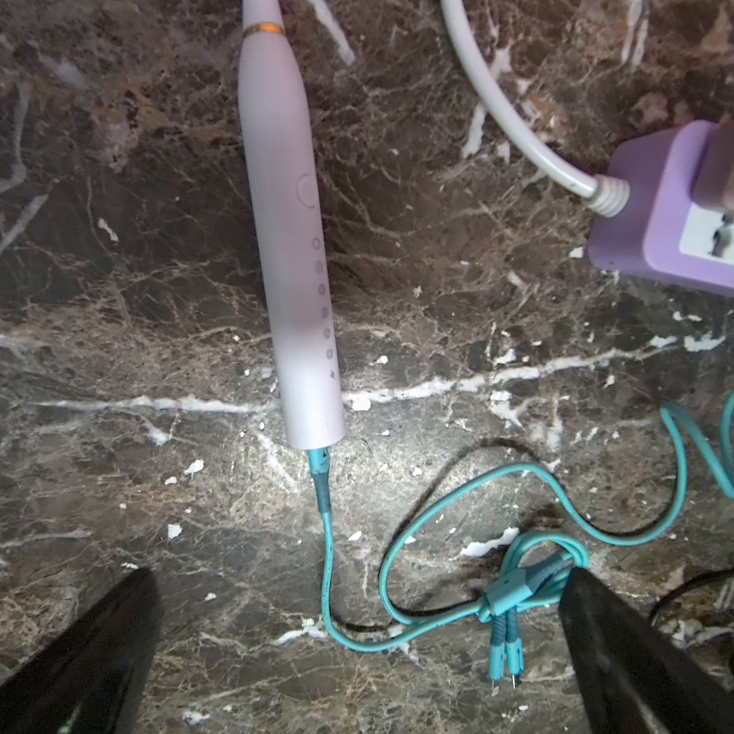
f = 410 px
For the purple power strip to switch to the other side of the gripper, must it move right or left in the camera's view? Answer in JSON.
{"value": "left"}
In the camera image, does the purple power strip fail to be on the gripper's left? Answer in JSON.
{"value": "yes"}
